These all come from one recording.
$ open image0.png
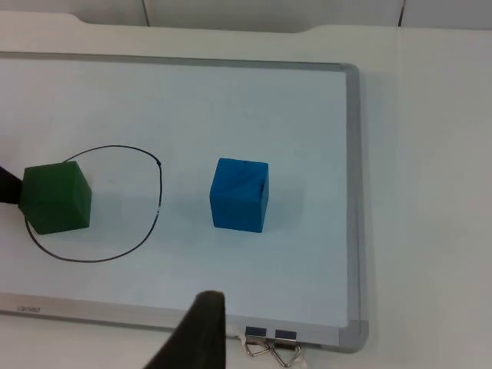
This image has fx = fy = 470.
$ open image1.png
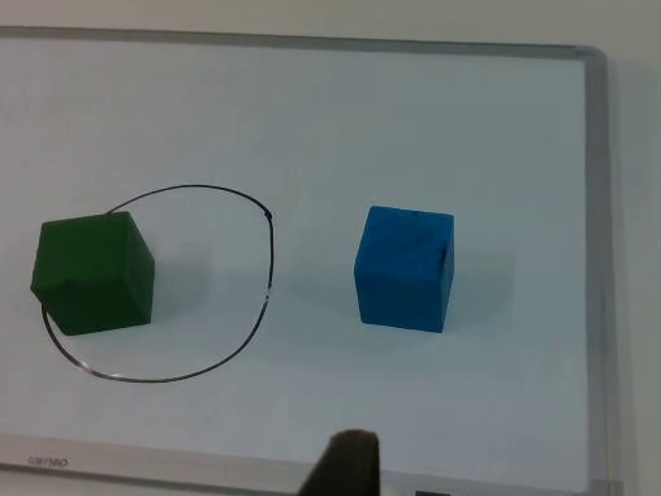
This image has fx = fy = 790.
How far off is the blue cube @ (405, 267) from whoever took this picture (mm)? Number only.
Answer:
428
